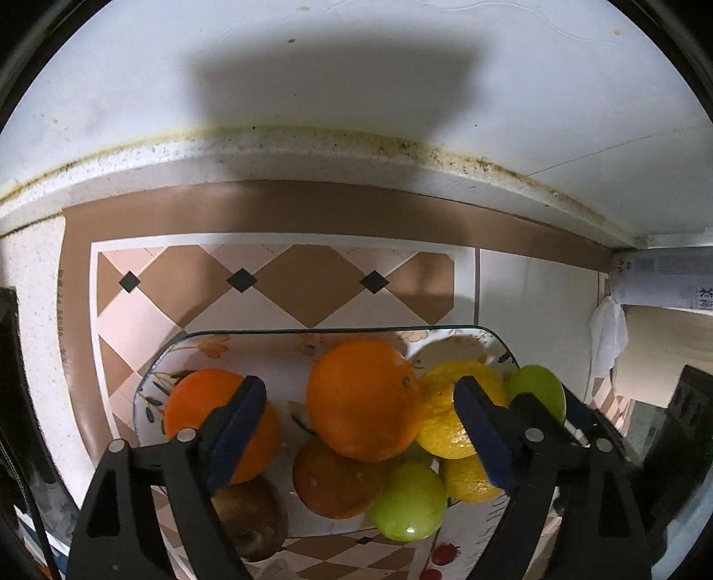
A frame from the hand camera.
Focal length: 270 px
In this image, is the point at x=372, y=456 over 3 inches away from the camera?
[a] No
[b] Yes
b
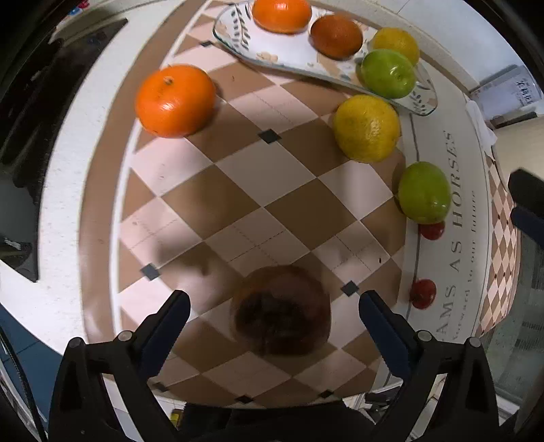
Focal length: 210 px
In this image, is the point at x=230, y=262 over 4 inches away from the camera?
[a] No
[b] Yes
b
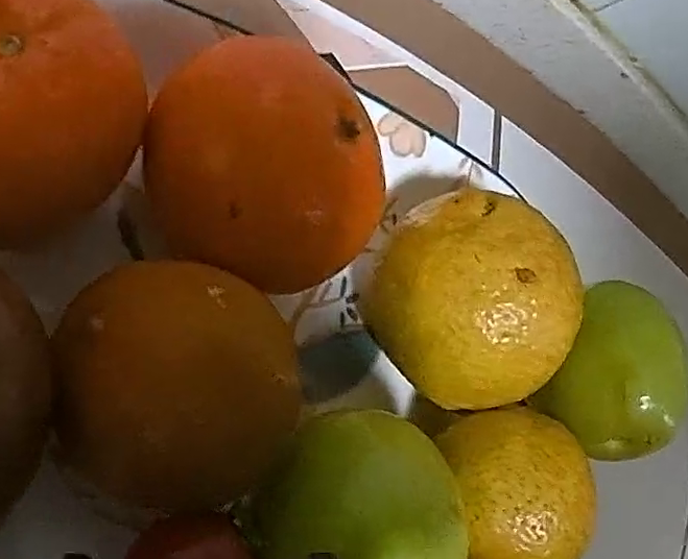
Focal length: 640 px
In this image, is the point at x=261, y=379 over 2.6 inches away from the camera?
[a] Yes
[b] No
a
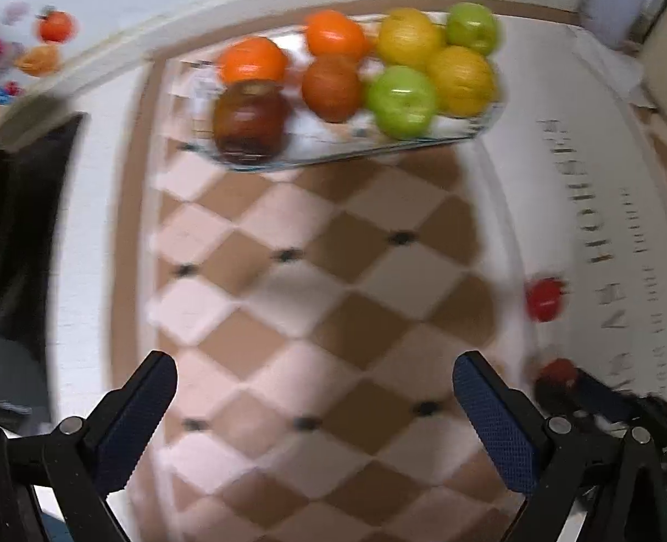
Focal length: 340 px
In this image, is the point at x=504, y=135 over 18 inches away from the camera?
[a] Yes
[b] No
b
